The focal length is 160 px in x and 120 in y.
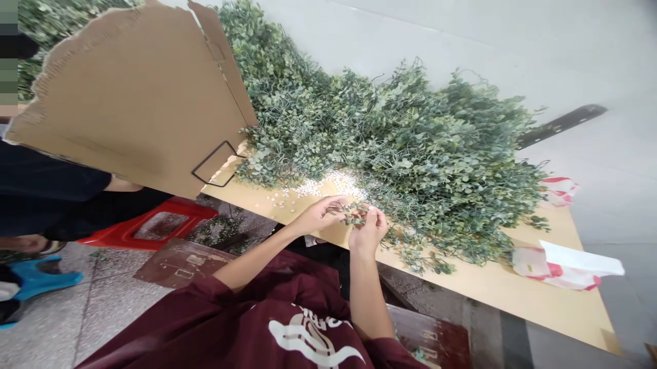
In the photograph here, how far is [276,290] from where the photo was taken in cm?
37.9

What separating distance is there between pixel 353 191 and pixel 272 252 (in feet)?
0.996

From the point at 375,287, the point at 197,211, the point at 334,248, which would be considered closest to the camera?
the point at 375,287

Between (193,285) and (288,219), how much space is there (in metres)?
0.235

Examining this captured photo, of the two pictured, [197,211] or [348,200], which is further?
[197,211]

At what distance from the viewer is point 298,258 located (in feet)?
1.656

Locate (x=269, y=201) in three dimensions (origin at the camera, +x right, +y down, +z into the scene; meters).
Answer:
(-0.145, 0.064, 0.456)

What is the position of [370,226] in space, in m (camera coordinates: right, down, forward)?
(0.102, 0.116, 0.338)

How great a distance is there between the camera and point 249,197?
0.462m

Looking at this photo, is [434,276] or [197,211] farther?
[197,211]

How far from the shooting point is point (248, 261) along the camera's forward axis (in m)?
0.325

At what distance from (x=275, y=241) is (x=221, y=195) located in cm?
25.5

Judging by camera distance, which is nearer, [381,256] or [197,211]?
[381,256]

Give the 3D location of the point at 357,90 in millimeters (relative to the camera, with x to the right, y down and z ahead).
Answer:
(109, -381, 493)

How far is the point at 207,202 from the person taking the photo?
1196mm

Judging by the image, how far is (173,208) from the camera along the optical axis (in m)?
0.858

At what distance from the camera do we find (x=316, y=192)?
0.486 meters

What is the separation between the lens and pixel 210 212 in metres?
1.120

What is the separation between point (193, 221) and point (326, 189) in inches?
38.03

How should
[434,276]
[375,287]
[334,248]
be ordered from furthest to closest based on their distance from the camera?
1. [334,248]
2. [434,276]
3. [375,287]

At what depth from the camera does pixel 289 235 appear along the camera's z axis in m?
0.340

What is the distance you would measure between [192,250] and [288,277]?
1.323ft

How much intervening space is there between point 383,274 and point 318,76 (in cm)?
145.8
